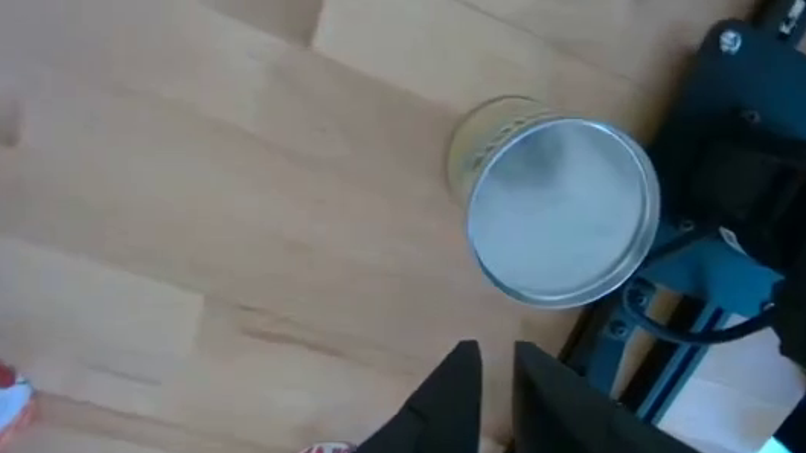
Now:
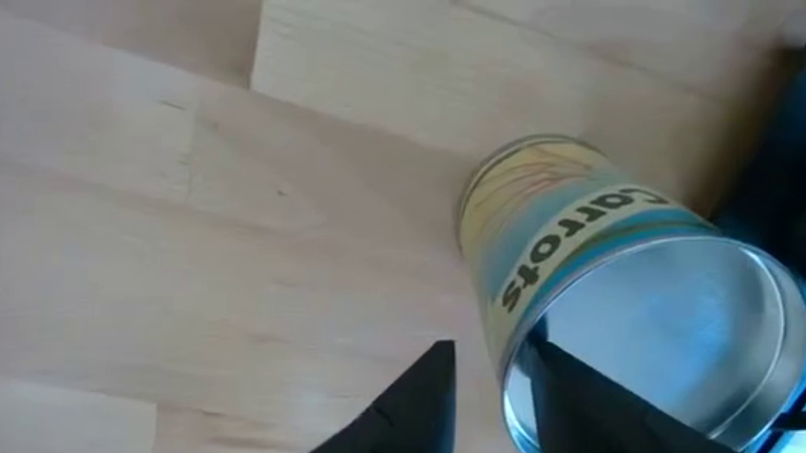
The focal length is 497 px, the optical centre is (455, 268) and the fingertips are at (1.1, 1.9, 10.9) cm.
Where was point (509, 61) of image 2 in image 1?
[492, 43]
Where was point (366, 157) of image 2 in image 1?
[384, 105]
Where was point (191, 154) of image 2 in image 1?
[261, 96]
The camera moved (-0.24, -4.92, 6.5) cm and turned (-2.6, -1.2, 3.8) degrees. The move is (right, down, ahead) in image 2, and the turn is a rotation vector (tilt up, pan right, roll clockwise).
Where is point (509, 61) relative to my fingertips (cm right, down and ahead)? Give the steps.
Match in image 1: (492, 43)
Lens distortion: small
Corrected for the turn = (492, 43) rotated by (2.6, 1.2, -3.8) degrees = (487, 13)
Disparity in y = 13 − 61 = -48 px
Pixels from centre = 13 − 268 = -255 px
Depth = (focal length × move down − pixels from centre × move ahead) ÷ disparity = (497 × (-4.92) − (-255) × 6.5) ÷ (-48) = (-2445.24 − (-1657.5)) ÷ (-48) = -787.74 ÷ (-48) = 16.4 cm
Right of the camera = (x − centre x) × depth ÷ focal length = (509 − 455) × 16.4 ÷ 497 = 1.8 cm
Down from the camera = (y − centre y) × depth ÷ focal length = (61 − 268) × 16.4 ÷ 497 = -6.8 cm
From the fingertips = (right, down, depth) − fingertips = (1.8, -6.8, 16.4) − (1.1, 1.9, 10.9) = (0.7, -8.7, 5.5) cm
Would the fingertips close on that exact spot? no
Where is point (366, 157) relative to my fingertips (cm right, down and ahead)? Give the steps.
Match in image 1: (384, 105)
Lens distortion: small
Corrected for the turn = (384, 105) rotated by (2.6, 1.2, -3.8) degrees = (382, 85)
Disparity in y = 85 − 157 = -72 px
Pixels from centre = 85 − 268 = -183 px
Depth = (focal length × move down − pixels from centre × move ahead) ÷ disparity = (497 × (-4.92) − (-183) × 6.5) ÷ (-72) = (-2445.24 − (-1189.5)) ÷ (-72) = -1255.74 ÷ (-72) = 17.4 cm
Right of the camera = (x − centre x) × depth ÷ focal length = (366 − 455) × 17.4 ÷ 497 = -3.1 cm
Down from the camera = (y − centre y) × depth ÷ focal length = (157 − 268) × 17.4 ÷ 497 = -3.9 cm
From the fingertips = (right, down, depth) − fingertips = (-3.1, -3.9, 17.4) − (1.1, 1.9, 10.9) = (-4.2, -5.8, 6.5) cm
Would the fingertips close on that exact spot? no
